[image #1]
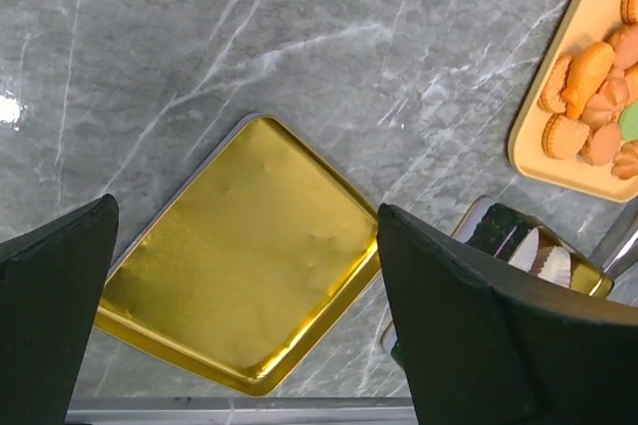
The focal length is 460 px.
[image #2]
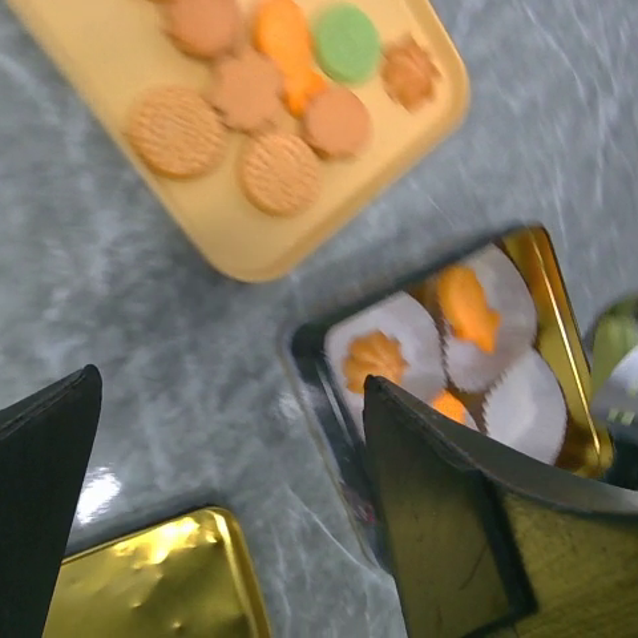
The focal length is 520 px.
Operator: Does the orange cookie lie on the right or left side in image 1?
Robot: right
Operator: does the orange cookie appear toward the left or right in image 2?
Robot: left
